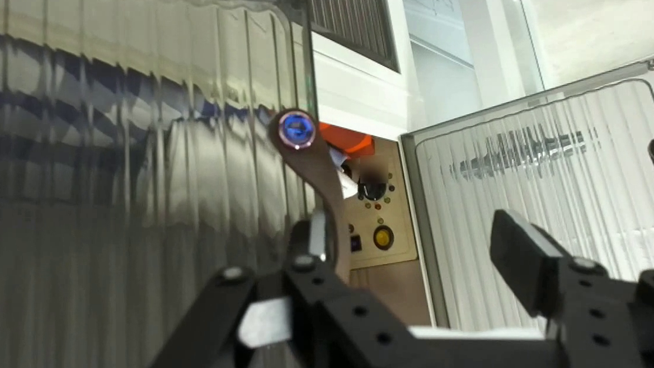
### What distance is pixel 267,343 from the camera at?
11.6 cm

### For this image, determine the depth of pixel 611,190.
30.9 cm

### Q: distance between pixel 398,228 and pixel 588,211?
14.8 cm

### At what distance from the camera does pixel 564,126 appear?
33.1 cm

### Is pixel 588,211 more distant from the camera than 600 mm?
no

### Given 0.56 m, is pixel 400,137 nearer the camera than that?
yes

